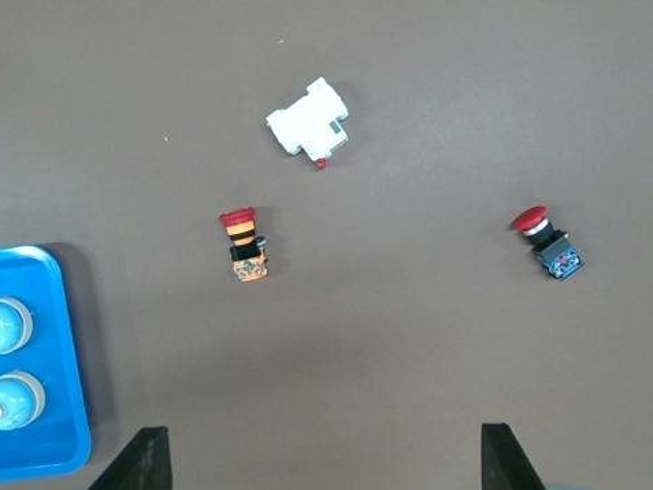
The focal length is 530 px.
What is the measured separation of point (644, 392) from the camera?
57.6 centimetres

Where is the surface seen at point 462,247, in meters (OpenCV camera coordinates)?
(0.151, 0.002, 0.580)

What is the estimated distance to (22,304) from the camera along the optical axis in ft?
2.07

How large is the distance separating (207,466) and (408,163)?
16.62 inches

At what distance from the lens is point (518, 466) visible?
0.12 metres

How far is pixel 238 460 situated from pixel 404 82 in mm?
472

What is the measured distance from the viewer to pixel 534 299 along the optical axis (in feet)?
1.90

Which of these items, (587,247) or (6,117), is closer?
(587,247)

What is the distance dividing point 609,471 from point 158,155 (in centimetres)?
62.9

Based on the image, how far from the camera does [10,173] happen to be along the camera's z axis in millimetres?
620

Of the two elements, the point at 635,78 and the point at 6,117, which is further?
the point at 6,117

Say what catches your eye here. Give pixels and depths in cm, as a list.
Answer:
- tray (58, 363): 63.4 cm

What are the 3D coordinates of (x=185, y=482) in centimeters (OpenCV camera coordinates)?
(-16.6, 28.1, 63.7)

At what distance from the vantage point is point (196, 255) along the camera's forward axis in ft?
2.00

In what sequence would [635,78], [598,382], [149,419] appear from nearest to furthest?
[635,78], [598,382], [149,419]

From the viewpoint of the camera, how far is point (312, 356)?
1.994 feet

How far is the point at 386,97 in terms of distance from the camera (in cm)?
57.3

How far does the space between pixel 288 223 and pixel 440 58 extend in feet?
0.80
